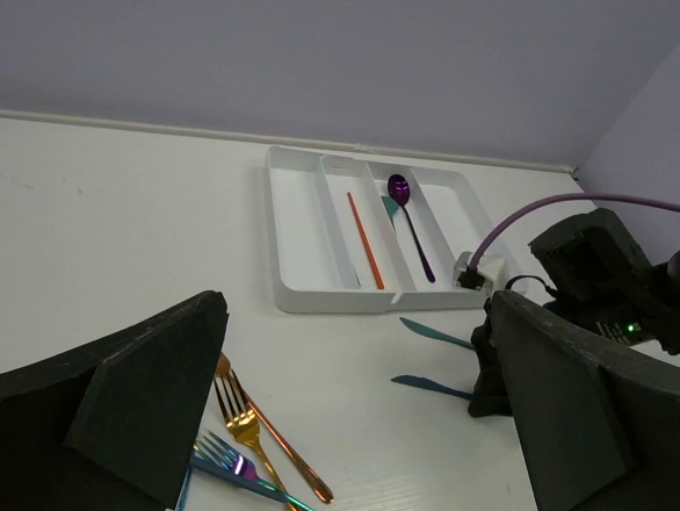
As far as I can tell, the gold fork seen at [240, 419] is 0.411 metres from the camera.
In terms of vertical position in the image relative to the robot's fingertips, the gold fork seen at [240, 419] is further down.
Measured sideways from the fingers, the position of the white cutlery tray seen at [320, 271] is 0.061 metres left.
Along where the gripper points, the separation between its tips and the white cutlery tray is 0.257 metres.
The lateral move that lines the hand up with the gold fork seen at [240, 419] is 0.116 metres left.
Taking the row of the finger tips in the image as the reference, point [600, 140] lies above it.
